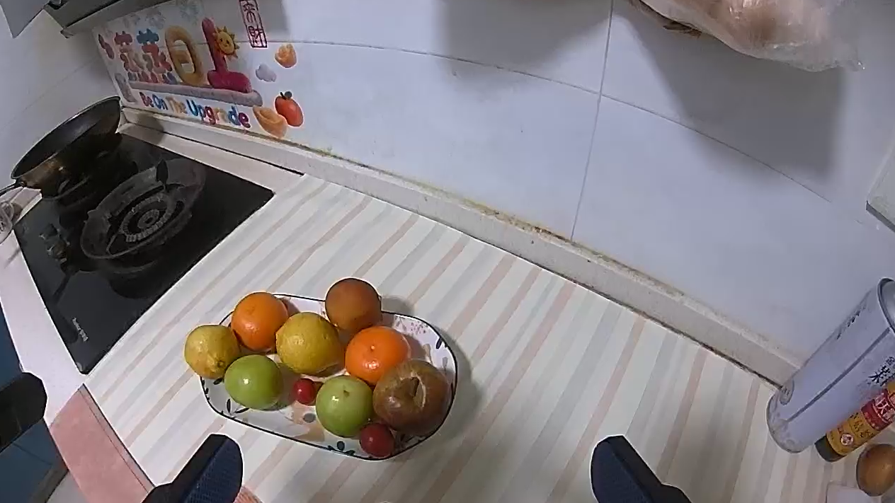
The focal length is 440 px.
is the small brown fruit seen at (352, 305) thinner than 0.1 m across
Answer: Yes.
How far is the oval patterned plate seen at (294, 421) from the small brown fruit seen at (352, 305), in meters?
Answer: 0.128 m.
